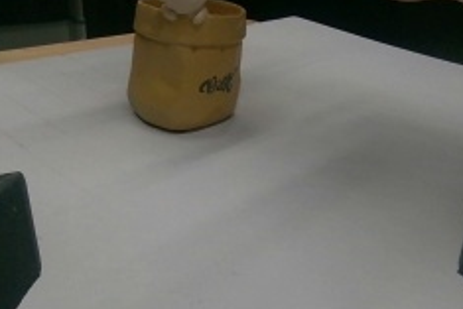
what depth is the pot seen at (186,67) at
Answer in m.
0.28 m
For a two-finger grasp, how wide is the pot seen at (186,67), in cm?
7 cm
